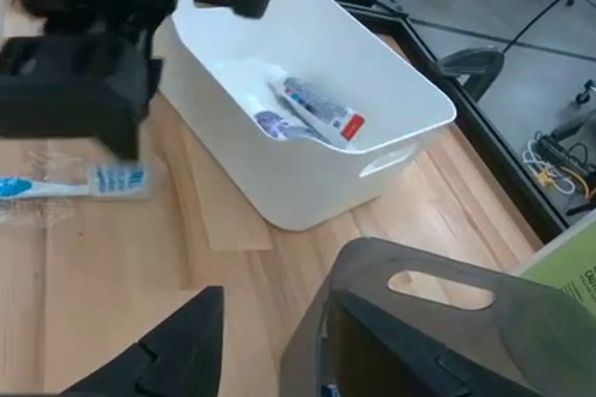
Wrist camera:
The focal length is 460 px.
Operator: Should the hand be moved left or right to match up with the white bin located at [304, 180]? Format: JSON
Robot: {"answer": "right"}
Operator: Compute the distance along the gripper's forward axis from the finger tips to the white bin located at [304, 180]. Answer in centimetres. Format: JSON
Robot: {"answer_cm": 16.1}
